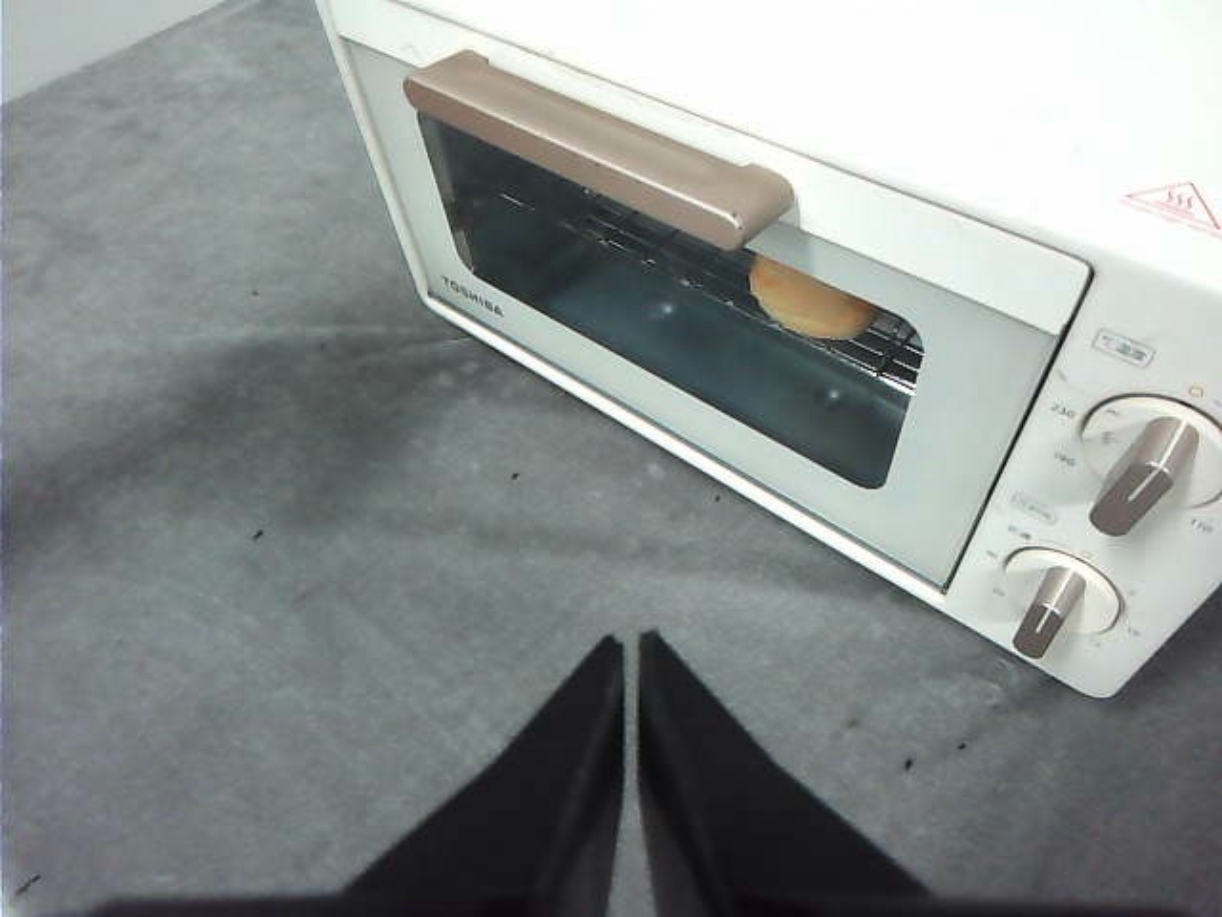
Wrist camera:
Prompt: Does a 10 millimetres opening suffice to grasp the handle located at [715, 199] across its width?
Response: nope

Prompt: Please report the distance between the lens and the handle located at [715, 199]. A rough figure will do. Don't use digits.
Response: two hundred thirty-one millimetres

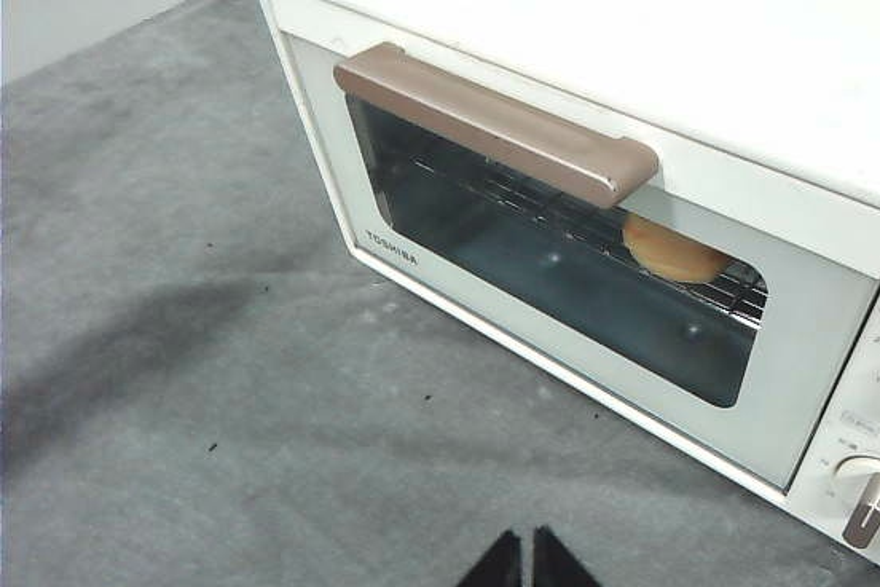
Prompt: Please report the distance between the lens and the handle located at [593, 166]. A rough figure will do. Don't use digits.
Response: two hundred thirty-one millimetres

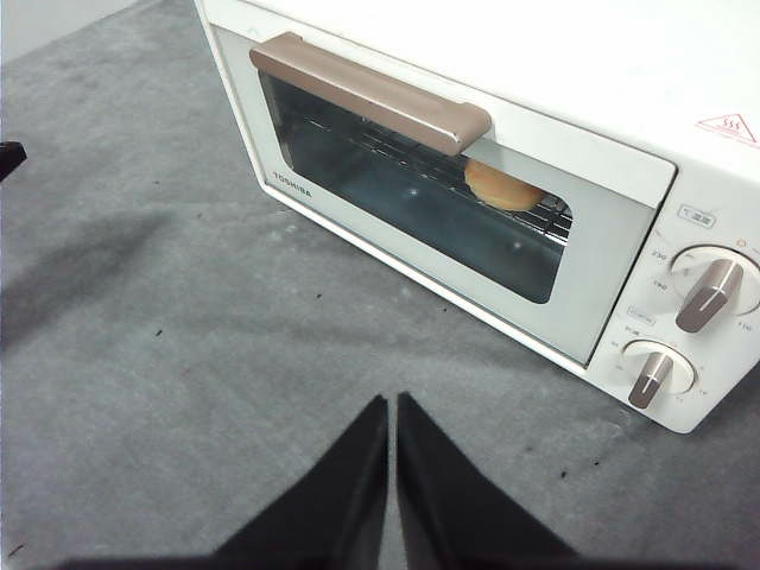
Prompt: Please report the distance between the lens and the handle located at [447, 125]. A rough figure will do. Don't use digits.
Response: two hundred thirty-two millimetres

